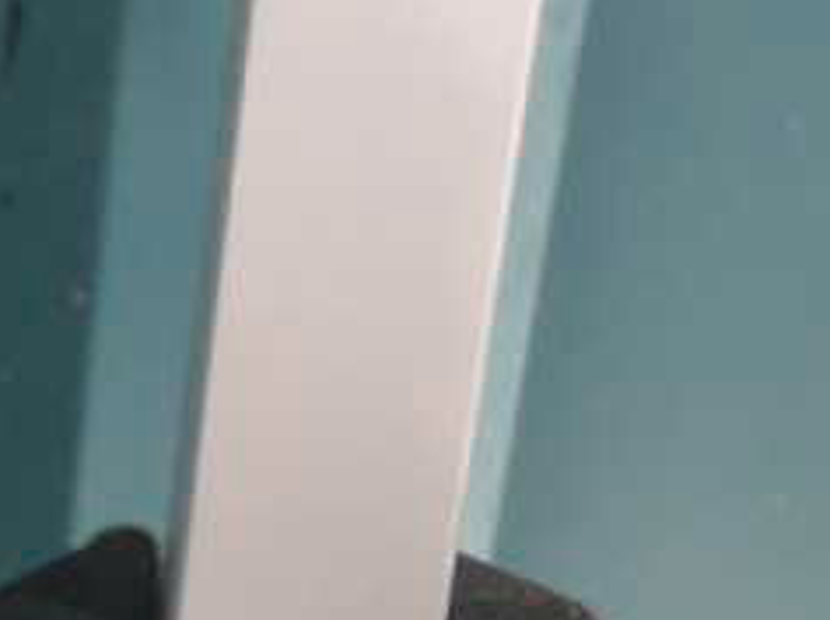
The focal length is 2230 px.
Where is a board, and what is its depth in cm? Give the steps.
Position in the image: (355, 429)
Edges: (202, 424), (466, 460)
Size in pixels = sqrt((466 - 202)^2 + (460 - 424)^2) = 266 px
True size ≈ 1.4 cm
Distance from the camera = focal length * true size / size in pixels = 2230 * 1.4 / 266 = 11.7 cm
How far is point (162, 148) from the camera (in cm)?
20.8
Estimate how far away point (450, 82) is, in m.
0.112
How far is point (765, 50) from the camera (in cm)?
21.2
